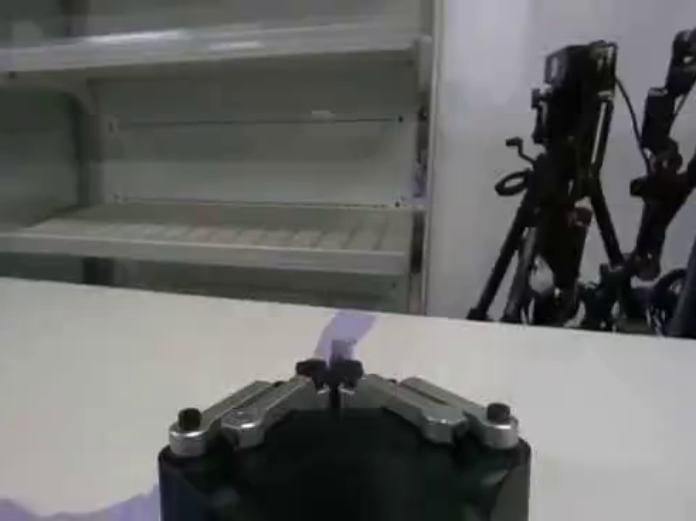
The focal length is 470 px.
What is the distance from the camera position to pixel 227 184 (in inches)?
48.22

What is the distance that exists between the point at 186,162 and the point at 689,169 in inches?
42.96

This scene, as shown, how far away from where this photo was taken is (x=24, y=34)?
41.42 inches

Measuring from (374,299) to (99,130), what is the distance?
88.2 centimetres

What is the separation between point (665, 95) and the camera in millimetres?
776

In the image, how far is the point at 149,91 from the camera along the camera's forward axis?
119.7 centimetres

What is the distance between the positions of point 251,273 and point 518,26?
0.863m

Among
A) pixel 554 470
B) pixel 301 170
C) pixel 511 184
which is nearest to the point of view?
pixel 554 470

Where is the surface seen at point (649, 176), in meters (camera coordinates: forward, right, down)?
(0.797, 0.492, -0.137)

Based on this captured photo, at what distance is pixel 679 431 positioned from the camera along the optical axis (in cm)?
27.3

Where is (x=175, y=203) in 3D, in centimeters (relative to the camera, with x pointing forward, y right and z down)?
(126.5, -47.7, -15.8)

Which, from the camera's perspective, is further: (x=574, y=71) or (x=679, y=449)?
(x=574, y=71)

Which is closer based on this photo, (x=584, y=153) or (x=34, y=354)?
(x=34, y=354)

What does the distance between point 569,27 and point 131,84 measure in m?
1.064

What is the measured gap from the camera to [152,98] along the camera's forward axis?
1201 mm

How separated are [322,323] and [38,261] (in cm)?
104.6

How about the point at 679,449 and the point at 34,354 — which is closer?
the point at 679,449

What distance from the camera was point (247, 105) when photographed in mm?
1157

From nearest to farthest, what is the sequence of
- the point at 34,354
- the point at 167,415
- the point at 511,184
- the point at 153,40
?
the point at 167,415 → the point at 34,354 → the point at 153,40 → the point at 511,184

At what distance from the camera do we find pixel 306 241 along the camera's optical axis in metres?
0.905

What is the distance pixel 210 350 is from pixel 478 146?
35.89 inches

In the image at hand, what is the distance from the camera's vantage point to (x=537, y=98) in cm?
85.7

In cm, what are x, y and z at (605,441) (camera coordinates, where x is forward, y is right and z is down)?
(26.3, 14.1, 9.9)
